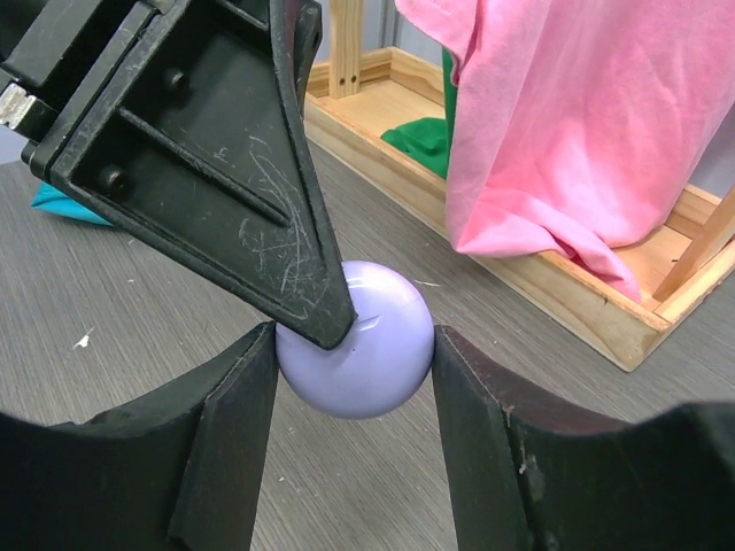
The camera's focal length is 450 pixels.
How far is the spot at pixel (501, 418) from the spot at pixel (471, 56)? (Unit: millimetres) approx 248 millimetres
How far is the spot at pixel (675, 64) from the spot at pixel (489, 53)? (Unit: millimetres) approx 209 millimetres
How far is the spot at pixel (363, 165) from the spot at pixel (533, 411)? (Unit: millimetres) approx 480 millimetres
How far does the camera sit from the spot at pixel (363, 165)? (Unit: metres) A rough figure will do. Maybe 0.53 metres.
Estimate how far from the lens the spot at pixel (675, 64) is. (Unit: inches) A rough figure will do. 14 inches.
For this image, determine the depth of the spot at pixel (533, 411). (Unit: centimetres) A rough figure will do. 8 centimetres or so.
